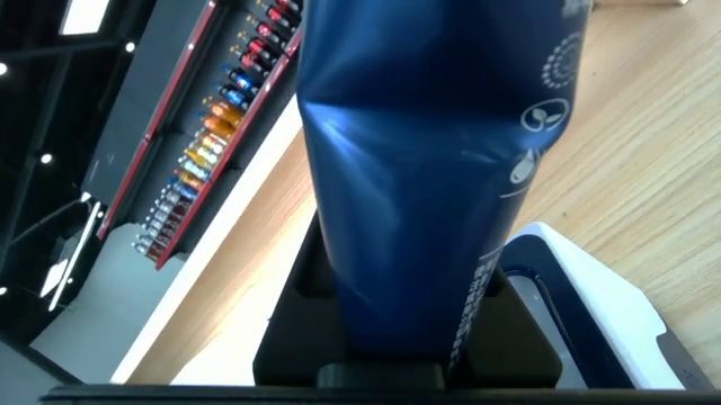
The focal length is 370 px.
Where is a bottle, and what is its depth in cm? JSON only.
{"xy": [239, 77], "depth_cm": 173.4}
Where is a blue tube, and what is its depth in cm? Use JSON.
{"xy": [426, 147], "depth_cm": 4.9}
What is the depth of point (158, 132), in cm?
187.3
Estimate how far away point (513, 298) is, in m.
0.079
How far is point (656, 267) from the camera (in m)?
0.179
